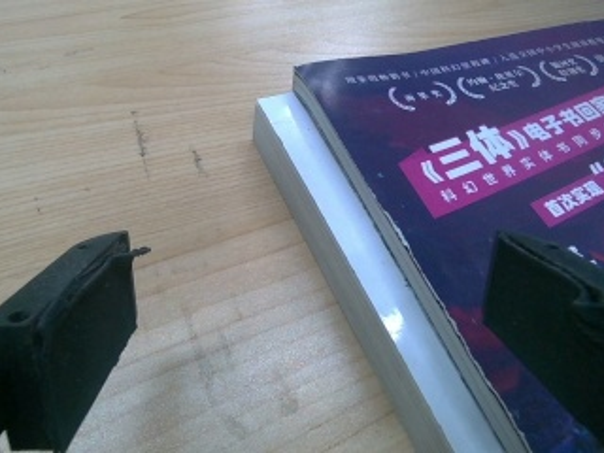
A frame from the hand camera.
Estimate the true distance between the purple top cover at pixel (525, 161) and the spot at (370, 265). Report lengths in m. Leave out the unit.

0.076

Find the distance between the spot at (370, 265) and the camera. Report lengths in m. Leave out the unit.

0.129

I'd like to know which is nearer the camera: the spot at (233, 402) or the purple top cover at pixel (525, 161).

spot at (233, 402)

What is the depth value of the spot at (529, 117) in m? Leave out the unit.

0.172

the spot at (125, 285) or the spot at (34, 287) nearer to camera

spot at (34, 287)

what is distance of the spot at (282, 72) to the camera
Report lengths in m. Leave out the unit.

0.211

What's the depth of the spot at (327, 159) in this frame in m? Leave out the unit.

0.149

